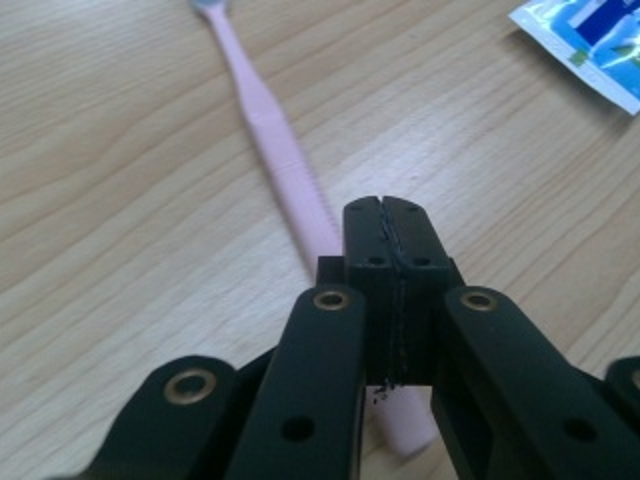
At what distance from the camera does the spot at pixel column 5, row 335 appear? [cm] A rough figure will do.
The range from the camera to the spot at pixel column 5, row 335 is 12 cm.
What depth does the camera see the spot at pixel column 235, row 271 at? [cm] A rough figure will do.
The spot at pixel column 235, row 271 appears at a camera distance of 13 cm.
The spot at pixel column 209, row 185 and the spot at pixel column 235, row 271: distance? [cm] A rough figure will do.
The distance of the spot at pixel column 209, row 185 from the spot at pixel column 235, row 271 is about 3 cm.
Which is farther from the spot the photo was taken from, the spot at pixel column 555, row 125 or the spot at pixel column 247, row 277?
Of the spot at pixel column 555, row 125 and the spot at pixel column 247, row 277, the more remote from the camera is the spot at pixel column 555, row 125.
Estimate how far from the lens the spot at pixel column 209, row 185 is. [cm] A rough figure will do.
The spot at pixel column 209, row 185 appears at a camera distance of 14 cm.
